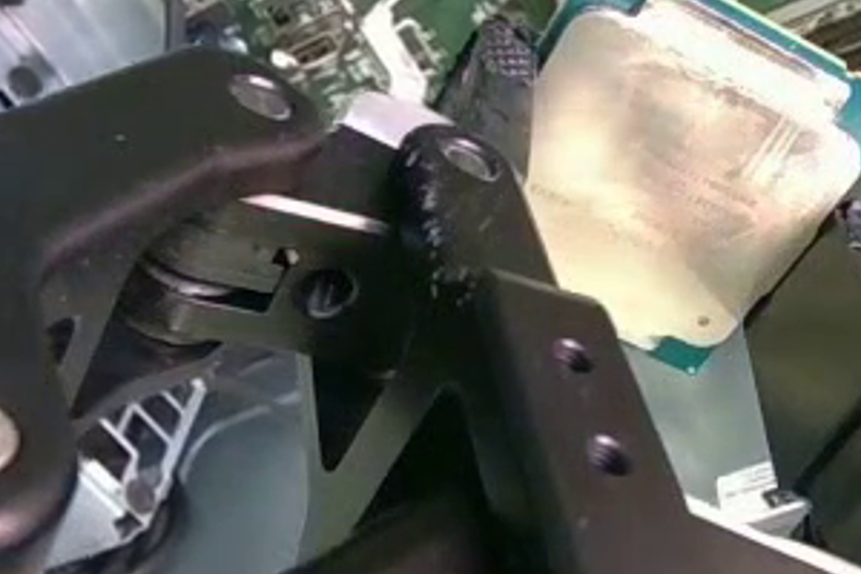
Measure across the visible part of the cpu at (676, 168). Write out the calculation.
True span ~ 4.1 cm
Edge pixels: (534, 88), (809, 243)
Span in pixels = sqrt((809 - 534)**2 + (243 - 88)**2) = 316 px
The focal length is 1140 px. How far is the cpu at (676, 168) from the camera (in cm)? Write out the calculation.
Distance = focal length * true span / span in pixels = 1140 * 4.1 / 316 = 14.8 cm
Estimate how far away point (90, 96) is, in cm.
9.2
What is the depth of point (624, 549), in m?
0.07
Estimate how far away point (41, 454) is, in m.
0.06
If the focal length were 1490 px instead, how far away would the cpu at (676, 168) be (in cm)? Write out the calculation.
Distance = focal length * true span / span in pixels = 1490 * 4.1 / 316 = 19.3 cm
